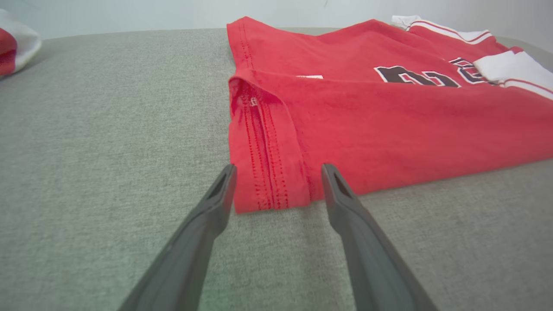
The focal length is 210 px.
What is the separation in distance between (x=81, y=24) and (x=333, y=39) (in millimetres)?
505

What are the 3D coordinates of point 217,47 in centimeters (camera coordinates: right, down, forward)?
(-6.9, -13.7, 23.8)

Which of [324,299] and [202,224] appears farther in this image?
[324,299]

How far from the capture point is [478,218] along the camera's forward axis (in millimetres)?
129

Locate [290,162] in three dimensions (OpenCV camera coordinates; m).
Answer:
(0.008, -0.002, 0.127)

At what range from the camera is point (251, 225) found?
0.115 metres

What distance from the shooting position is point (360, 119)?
162 millimetres

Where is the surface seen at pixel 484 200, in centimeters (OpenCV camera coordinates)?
(14.2, 2.4, 13.6)

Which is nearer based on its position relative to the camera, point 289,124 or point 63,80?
point 289,124

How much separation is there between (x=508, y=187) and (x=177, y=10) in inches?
22.39

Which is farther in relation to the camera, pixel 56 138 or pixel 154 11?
pixel 154 11

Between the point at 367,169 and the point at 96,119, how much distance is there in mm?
203

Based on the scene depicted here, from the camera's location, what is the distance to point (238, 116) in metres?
0.151

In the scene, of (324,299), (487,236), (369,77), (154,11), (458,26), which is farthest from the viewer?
(458,26)

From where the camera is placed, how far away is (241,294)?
3.86 inches

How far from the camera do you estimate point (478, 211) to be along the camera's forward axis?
13.1 centimetres

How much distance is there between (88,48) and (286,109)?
10.43 inches

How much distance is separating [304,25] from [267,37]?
0.342m

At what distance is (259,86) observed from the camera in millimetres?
157

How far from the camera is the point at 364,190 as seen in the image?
13.4 centimetres

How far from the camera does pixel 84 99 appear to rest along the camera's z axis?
17.0 centimetres

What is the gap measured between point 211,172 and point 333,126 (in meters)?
0.093

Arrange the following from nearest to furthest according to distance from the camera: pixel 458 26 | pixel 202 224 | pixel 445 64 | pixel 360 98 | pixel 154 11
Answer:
pixel 202 224
pixel 360 98
pixel 445 64
pixel 154 11
pixel 458 26
